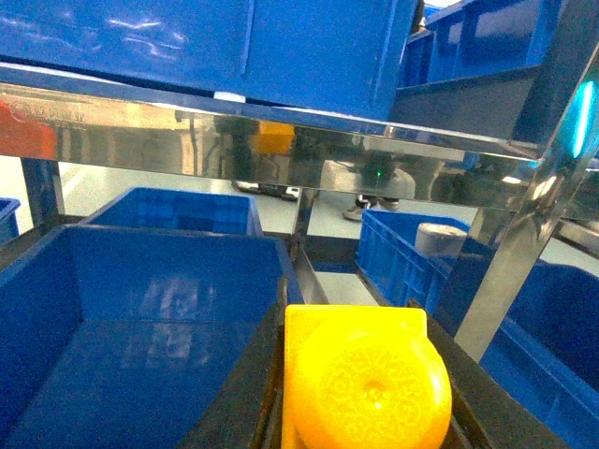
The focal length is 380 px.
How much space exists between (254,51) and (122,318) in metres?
0.542

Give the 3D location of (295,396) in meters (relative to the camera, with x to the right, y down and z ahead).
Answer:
(-0.002, 0.029, 0.067)

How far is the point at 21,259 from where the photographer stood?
18.72 inches

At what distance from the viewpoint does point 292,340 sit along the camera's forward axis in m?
0.073

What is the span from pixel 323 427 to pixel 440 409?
0.065 ft

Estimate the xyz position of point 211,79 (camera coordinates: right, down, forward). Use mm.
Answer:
(-70, -111, 276)

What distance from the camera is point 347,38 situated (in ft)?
0.960

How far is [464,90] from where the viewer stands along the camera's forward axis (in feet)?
1.331

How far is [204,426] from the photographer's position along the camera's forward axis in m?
0.060

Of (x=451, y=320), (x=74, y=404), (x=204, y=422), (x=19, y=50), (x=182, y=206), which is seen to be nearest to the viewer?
(x=204, y=422)

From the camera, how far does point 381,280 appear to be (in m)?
0.981

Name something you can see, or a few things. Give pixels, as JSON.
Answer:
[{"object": "steel shelf rail", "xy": [281, 130]}]

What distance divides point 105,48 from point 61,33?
0.086 ft

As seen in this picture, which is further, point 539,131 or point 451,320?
point 451,320

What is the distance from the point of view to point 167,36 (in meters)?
0.261

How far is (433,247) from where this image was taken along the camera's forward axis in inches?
40.61

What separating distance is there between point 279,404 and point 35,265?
540 mm

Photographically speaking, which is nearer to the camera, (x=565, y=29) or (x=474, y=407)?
(x=474, y=407)
